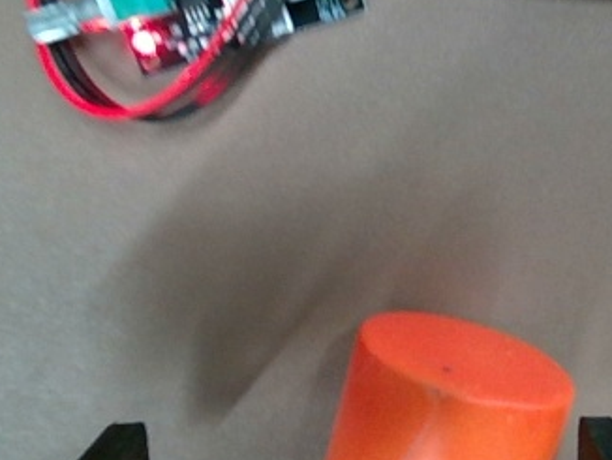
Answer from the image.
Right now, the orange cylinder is 4.3 centimeters from the gripper tips.
